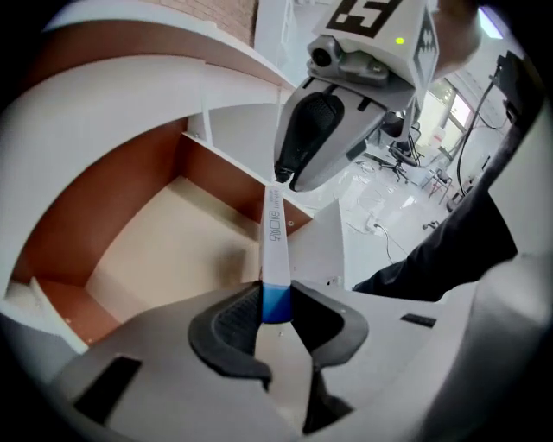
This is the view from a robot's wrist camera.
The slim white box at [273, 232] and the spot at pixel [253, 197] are 12 centimeters apart.
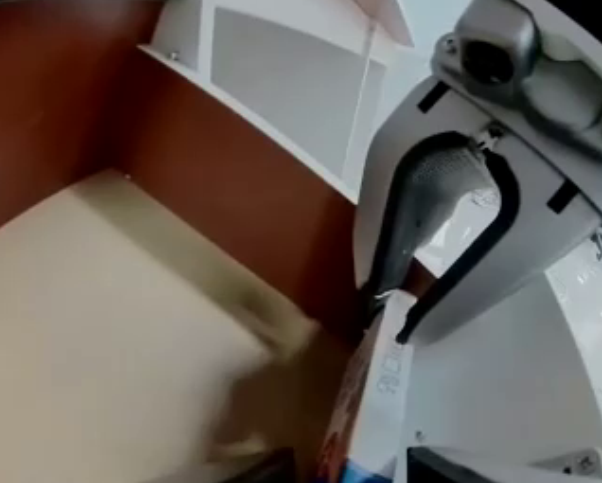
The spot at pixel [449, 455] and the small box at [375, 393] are 3 centimeters apart.
